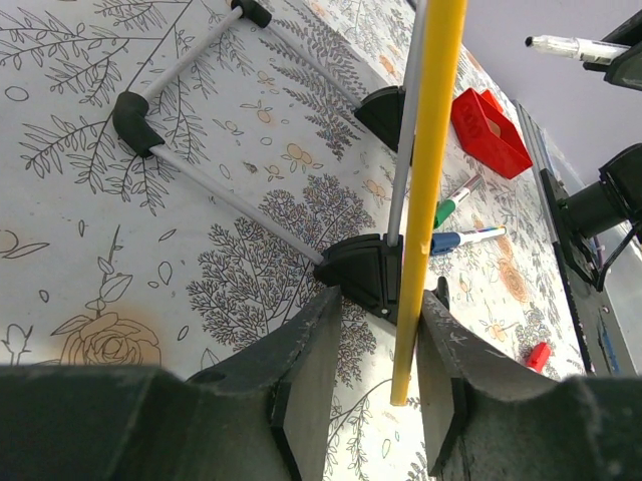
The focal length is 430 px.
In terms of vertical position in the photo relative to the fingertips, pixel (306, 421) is further down.
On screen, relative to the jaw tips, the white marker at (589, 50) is higher.
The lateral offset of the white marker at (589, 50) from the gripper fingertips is 106 mm right.
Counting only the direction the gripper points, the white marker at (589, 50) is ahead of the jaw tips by 129 mm.
